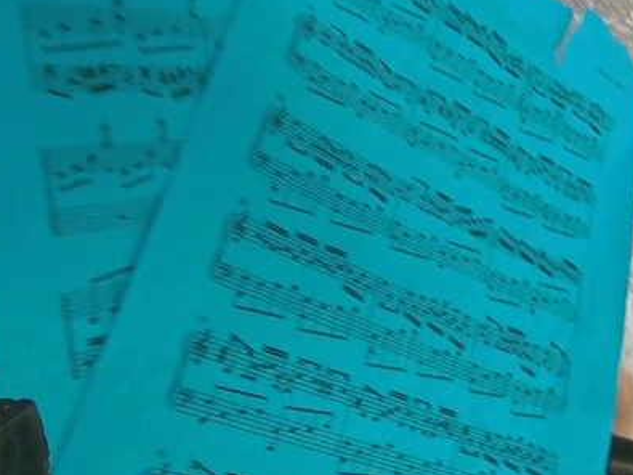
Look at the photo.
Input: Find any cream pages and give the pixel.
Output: The camera can't see the cream pages from here.
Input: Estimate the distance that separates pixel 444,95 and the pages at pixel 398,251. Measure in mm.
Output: 70 mm
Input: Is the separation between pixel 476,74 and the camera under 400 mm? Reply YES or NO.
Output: YES
